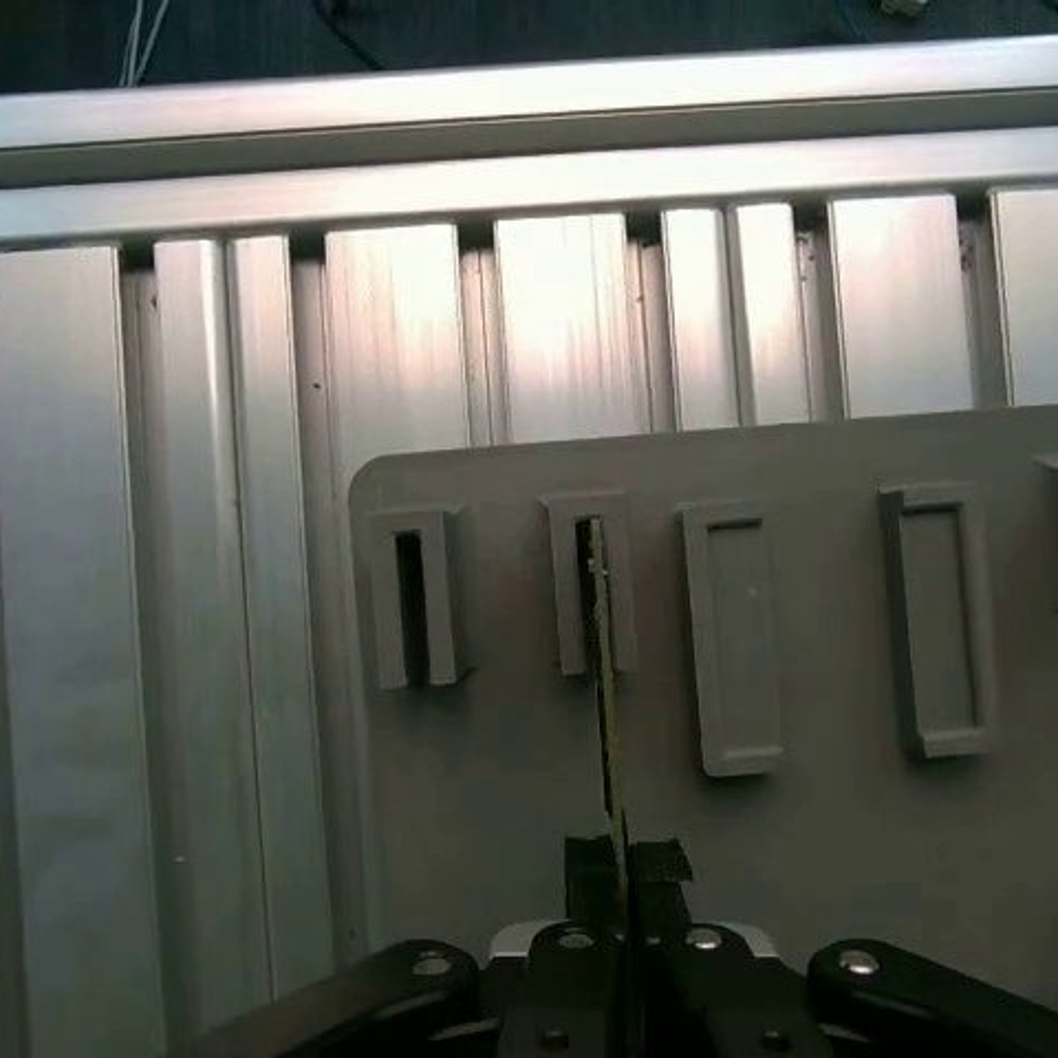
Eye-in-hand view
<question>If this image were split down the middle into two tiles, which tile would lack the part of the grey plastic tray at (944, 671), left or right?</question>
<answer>left</answer>
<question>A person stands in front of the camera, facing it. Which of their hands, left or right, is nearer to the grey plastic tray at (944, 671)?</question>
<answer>left</answer>
